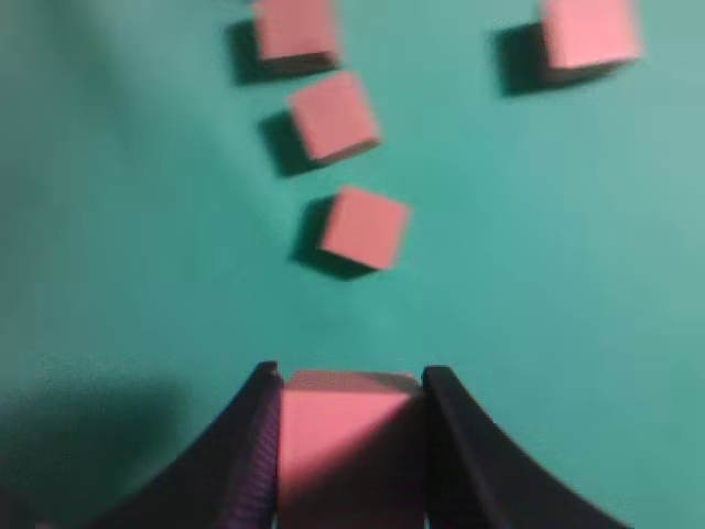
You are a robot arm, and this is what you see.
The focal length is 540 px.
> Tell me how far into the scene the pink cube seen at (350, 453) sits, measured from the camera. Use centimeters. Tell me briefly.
Looking through the camera, the pink cube seen at (350, 453) is about 10.6 centimeters away.
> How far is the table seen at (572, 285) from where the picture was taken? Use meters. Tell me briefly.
In camera coordinates, the table seen at (572, 285) has a depth of 0.258 meters.
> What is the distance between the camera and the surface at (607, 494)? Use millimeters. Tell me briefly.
The distance from the camera to the surface at (607, 494) is 259 millimeters.
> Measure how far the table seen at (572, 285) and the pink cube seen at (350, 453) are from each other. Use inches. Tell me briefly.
The table seen at (572, 285) and the pink cube seen at (350, 453) are 7.3 inches apart.
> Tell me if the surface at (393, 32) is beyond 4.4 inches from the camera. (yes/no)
Yes.
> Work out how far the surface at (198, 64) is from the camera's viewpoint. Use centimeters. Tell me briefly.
The range from the camera to the surface at (198, 64) is 27.6 centimeters.
